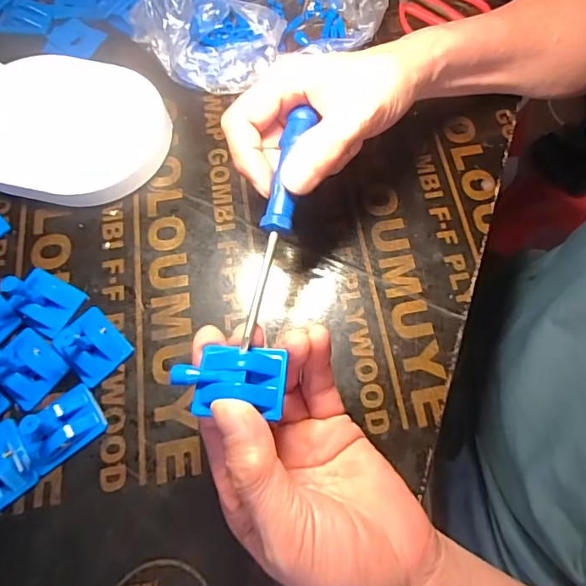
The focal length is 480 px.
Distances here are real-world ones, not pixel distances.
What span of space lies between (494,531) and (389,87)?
0.405m

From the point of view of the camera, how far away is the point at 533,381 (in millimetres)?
378

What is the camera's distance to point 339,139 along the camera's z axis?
0.270 m

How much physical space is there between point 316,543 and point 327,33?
0.393 metres

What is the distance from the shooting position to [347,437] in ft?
0.984

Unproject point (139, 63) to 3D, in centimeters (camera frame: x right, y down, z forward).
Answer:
(-13.7, -20.7, 42.0)

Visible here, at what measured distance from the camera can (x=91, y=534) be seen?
32.1 centimetres

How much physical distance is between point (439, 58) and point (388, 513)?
0.281 m

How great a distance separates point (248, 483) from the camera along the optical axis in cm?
23.6

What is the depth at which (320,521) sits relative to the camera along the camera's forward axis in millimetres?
245

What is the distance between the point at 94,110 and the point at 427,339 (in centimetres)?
31.2

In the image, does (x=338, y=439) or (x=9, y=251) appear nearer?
(x=338, y=439)

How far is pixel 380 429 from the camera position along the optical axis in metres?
0.325

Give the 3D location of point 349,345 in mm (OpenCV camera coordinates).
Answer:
(40, 33, 342)

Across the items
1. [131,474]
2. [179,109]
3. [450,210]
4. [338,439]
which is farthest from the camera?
[179,109]

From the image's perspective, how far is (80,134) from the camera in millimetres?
380

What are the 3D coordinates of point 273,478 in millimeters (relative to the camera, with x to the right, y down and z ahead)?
(-7, 81, 241)

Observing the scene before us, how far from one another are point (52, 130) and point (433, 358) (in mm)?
333

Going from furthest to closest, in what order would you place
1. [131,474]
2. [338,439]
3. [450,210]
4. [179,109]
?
1. [179,109]
2. [450,210]
3. [131,474]
4. [338,439]

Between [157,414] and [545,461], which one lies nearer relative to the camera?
[157,414]

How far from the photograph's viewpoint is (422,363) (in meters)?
0.335

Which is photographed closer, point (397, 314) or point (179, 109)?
point (397, 314)

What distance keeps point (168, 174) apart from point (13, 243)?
120 millimetres
